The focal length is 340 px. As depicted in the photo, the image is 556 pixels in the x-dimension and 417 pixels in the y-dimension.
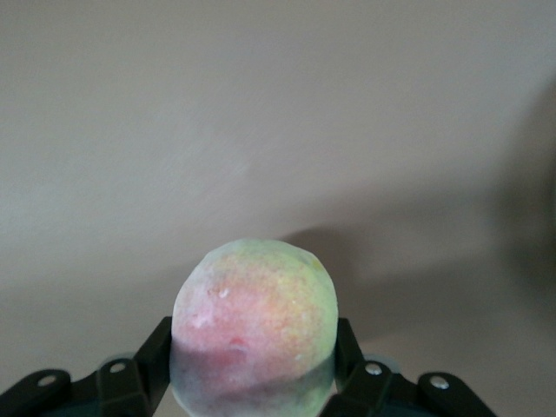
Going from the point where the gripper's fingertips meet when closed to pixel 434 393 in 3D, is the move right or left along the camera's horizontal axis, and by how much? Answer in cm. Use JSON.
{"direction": "right", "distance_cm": 5.6}

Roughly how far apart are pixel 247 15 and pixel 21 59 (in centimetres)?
17.1

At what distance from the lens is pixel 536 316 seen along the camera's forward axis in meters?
0.21

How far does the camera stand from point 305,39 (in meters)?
0.22

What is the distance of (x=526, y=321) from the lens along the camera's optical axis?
0.21 m

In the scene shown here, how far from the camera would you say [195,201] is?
237 millimetres

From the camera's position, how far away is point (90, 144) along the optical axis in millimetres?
243

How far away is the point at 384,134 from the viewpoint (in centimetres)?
21.7

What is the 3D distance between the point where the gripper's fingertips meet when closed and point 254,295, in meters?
0.06

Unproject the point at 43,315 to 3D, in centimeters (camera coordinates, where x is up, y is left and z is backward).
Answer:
(-8.3, 18.5, -26.0)

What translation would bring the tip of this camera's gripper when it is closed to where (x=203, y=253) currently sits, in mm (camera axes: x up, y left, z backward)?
(29, 44, -75)

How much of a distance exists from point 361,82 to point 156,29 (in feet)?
0.48

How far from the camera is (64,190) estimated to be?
0.816 feet

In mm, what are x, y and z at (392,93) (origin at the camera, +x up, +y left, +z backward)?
(75, -72, -214)

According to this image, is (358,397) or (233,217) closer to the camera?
(358,397)

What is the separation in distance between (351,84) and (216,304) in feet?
0.55

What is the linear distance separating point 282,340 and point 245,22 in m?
0.20

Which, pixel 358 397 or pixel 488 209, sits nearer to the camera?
pixel 358 397

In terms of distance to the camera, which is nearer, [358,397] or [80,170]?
[358,397]

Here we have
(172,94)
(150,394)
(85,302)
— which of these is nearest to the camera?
(150,394)

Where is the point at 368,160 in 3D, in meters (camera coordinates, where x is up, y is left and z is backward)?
(0.032, -0.058, -0.220)

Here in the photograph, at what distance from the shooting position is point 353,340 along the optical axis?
0.13 meters

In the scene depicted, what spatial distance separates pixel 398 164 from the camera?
217 mm

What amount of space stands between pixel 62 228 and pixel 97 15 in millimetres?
157

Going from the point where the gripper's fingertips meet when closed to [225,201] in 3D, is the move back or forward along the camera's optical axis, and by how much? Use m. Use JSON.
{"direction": "forward", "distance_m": 0.070}

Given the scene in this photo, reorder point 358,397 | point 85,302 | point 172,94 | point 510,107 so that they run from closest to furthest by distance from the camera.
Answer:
point 358,397, point 510,107, point 172,94, point 85,302

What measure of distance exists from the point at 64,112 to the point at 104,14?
0.247ft
